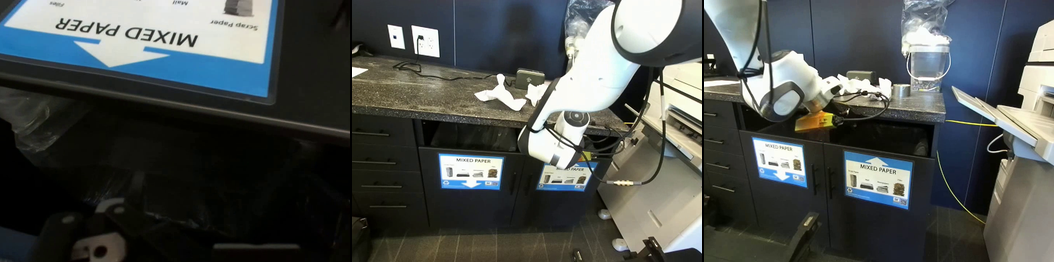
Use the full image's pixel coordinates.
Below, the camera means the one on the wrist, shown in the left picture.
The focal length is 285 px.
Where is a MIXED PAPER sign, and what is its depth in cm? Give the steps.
Pixel: (136, 46)
Opposite edges: (3, 19), (274, 50)
Span in the image = √((274 - 3)² + (50 - 19)²) = 273 px
Actual span ≈ 28.3 cm
Distance = focal length · actual span / span in the image = 285 · 28.3 / 273 = 29.5 cm
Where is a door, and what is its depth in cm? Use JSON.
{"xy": [323, 77], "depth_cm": 24.6}
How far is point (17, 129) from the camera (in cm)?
40.0
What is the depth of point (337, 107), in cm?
22.8
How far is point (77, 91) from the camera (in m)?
0.25
